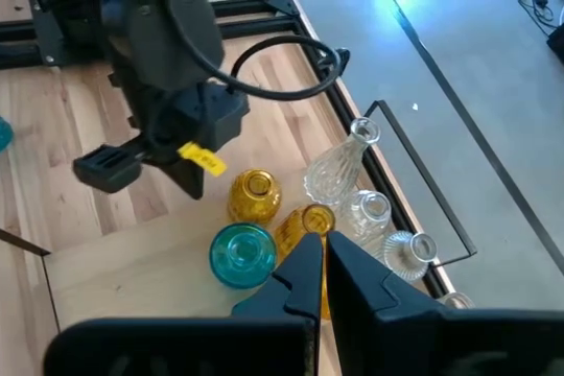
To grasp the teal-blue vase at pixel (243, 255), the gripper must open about 6.6 cm.
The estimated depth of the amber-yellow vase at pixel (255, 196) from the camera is 37.1 cm.
